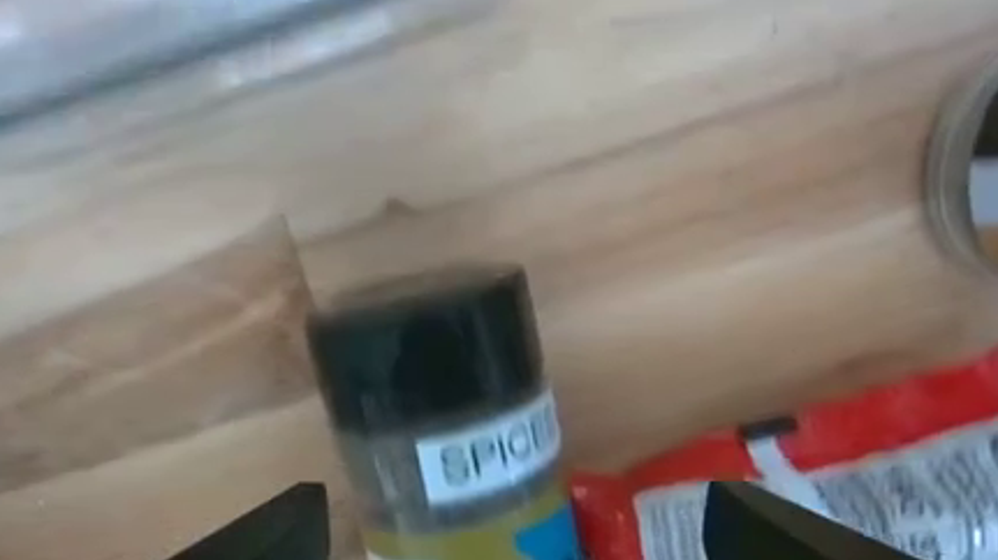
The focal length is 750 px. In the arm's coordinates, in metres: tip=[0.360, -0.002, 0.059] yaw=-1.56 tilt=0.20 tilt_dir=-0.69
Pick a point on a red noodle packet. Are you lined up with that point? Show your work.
Red noodle packet: at (943, 496)
Where the gripper would land: (498, 465)
Error right in the image ≈ 0.101 m
Error up in the image ≈ -0.015 m
Image right, in the arm's axes = (cos(yaw), sin(yaw)) = (cos(-1.56), sin(-1.56)) = (0.011, -1.000)
Image up, in the arm's axes = (-sin(yaw), cos(yaw)) = (1.000, 0.011)
Move = error right · image right + error up · image up = 0.101 · (0.011, -1.000) + (-0.015) · (1.000, 0.011) = (-0.014, -0.101) m
Goal = tip + move = (0.360, -0.002) + (-0.014, -0.101) = (0.346, -0.103) m
Length of the move = √((-0.014)² + (-0.101)²) = 0.102 m
Lined up (within 0.02 m)? 0.102 ≥ 0.02, so no
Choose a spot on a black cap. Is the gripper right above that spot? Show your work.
Black cap: at (420, 359)
Where the gripper would land: (498, 465)
Error right in the image ≈ -0.014 m
Error up in the image ≈ 0.019 m
Image right, in the arm's axes = (cos(yaw), sin(yaw)) = (cos(-1.56), sin(-1.56)) = (0.011, -1.000)
Image up, in the arm's axes = (-sin(yaw), cos(yaw)) = (1.000, 0.011)
Move = error right · image right + error up · image up = -0.014 · (0.011, -1.000) + 0.019 · (1.000, 0.011) = (0.019, 0.014) m
Goal = tip + move = (0.360, -0.002) + (0.019, 0.014) = (0.379, 0.012) m
Length of the move = √(0.019² + 0.014²) = 0.024 m
Lined up (within 0.02 m)? 0.024 ≥ 0.02, so no
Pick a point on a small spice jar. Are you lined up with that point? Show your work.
Small spice jar: at (461, 540)
Where the gripper would land: (498, 465)
Error right in the image ≈ -0.006 m
Error up in the image ≈ -0.015 m
Image right, in the arm's axes = (cos(yaw), sin(yaw)) = (cos(-1.56), sin(-1.56)) = (0.011, -1.000)
Image up, in the arm's axes = (-sin(yaw), cos(yaw)) = (1.000, 0.011)
Move = error right · image right + error up · image up = -0.006 · (0.011, -1.000) + (-0.015) · (1.000, 0.011) = (-0.015, 0.006) m
Goal = tip + move = (0.360, -0.002) + (-0.015, 0.006) = (0.345, 0.004) m
Length of the move = √((-0.015)² + 0.006²) = 0.016 m
Lined up (within 0.02 m)? 0.016 < 0.02, so yes
